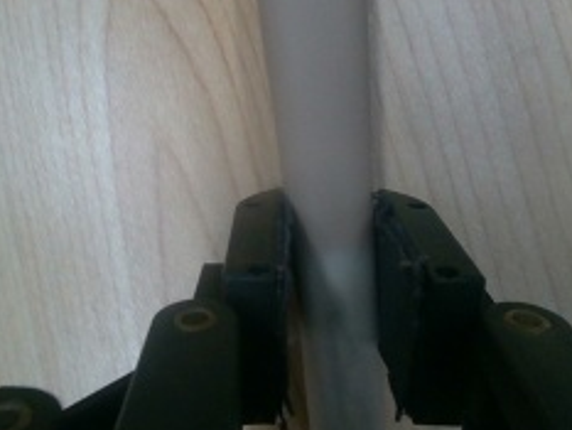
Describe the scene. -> A dark gripper has its two fingers on either side of a smooth, pale grey object that runs from the top of the view to the bottom. Behind it is a light surface with a visible wood grain.
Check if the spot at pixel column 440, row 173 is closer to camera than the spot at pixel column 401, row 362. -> No
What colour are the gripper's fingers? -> The gripper's fingers are black.
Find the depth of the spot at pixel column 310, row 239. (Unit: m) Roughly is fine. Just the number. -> 0.09
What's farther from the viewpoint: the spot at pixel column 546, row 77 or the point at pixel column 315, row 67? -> spot at pixel column 546, row 77
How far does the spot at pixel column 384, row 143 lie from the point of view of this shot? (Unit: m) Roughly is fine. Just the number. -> 0.11
